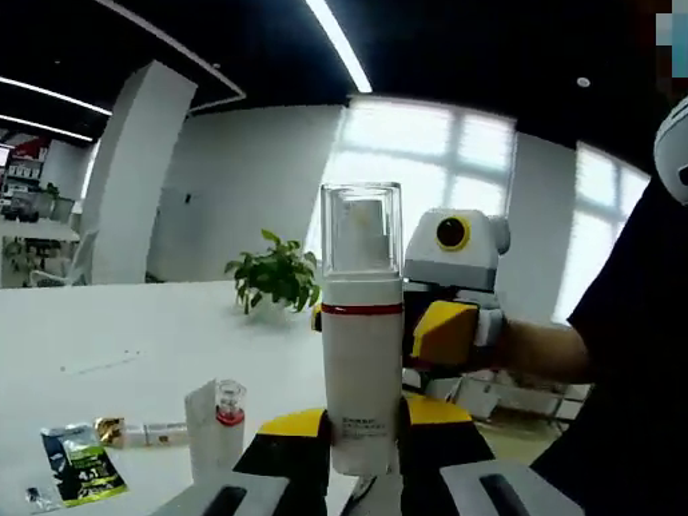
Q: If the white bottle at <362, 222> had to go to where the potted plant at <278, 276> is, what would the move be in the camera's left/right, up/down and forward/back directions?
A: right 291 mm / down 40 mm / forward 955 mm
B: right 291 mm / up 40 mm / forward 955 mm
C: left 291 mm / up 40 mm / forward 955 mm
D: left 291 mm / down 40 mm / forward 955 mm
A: D
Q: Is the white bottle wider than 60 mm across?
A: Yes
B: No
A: B
